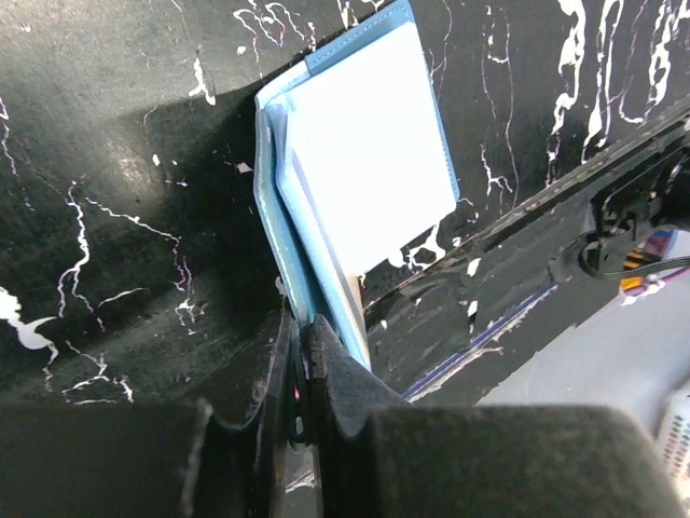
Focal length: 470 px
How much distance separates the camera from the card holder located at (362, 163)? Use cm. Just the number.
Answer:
20.7
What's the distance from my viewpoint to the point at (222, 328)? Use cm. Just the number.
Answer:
20.1
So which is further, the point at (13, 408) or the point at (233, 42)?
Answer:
point at (233, 42)
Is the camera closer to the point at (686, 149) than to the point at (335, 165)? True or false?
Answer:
false
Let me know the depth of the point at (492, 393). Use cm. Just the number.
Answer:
35.9
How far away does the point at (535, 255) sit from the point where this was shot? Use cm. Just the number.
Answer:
33.5
